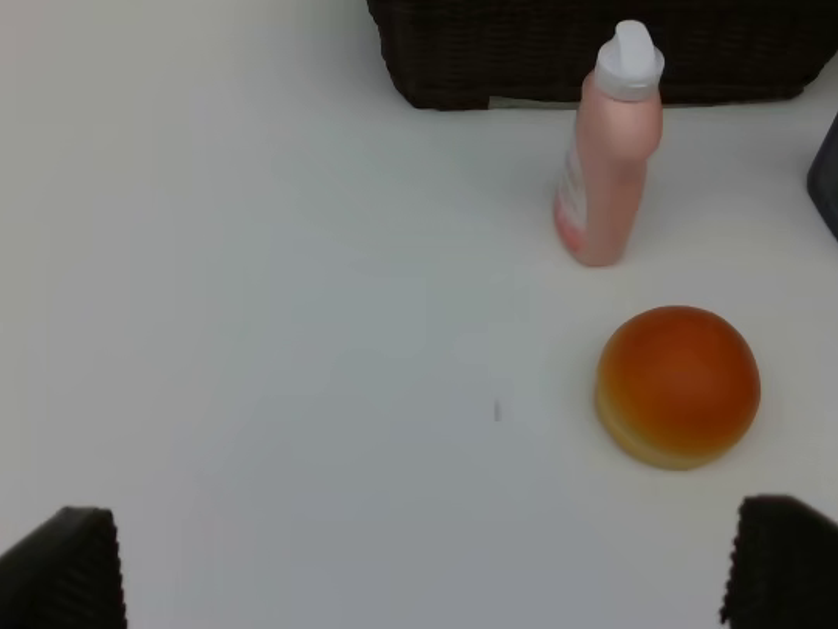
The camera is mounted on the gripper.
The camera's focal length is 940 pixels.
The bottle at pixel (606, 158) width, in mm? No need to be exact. about 36 millimeters
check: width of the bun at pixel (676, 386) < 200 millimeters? yes
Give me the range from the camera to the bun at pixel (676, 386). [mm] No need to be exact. about 385 millimeters
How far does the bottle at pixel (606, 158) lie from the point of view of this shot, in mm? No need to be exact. about 421 millimeters
